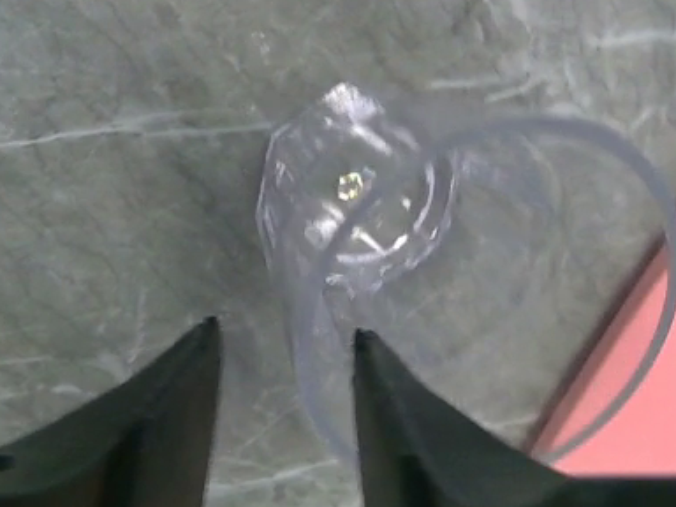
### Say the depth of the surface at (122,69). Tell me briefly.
Roughly 7.2 inches from the viewpoint.

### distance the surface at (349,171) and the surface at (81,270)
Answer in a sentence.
I get 3.4 inches.

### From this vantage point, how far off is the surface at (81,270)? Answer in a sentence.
The surface at (81,270) sits about 7.9 inches away.

